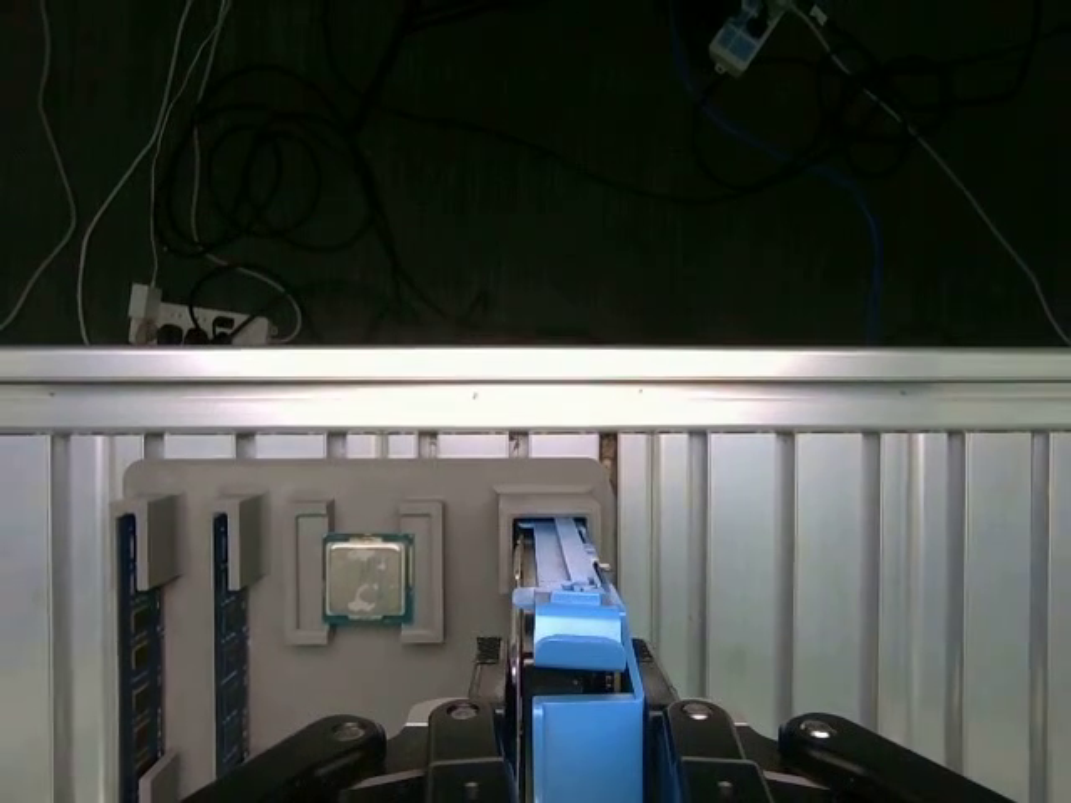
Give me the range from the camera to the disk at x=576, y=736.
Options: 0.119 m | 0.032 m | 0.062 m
0.119 m
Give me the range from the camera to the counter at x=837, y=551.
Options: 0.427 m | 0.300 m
0.300 m
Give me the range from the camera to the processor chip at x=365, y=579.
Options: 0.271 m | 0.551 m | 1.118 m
0.271 m
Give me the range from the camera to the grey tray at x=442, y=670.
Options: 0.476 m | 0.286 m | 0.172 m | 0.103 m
0.286 m
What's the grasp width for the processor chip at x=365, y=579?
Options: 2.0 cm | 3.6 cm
3.6 cm
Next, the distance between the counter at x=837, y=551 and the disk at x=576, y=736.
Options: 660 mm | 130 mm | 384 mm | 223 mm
223 mm
